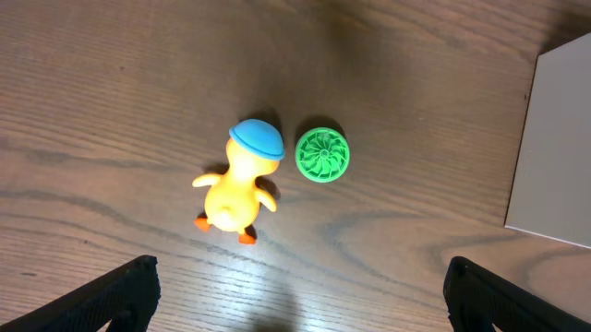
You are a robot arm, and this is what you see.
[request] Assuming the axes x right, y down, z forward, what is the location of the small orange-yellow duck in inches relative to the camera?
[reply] [-1.4, -0.5, 10.0]
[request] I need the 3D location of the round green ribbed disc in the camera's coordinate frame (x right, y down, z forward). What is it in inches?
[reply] [1.0, -0.4, 11.0]
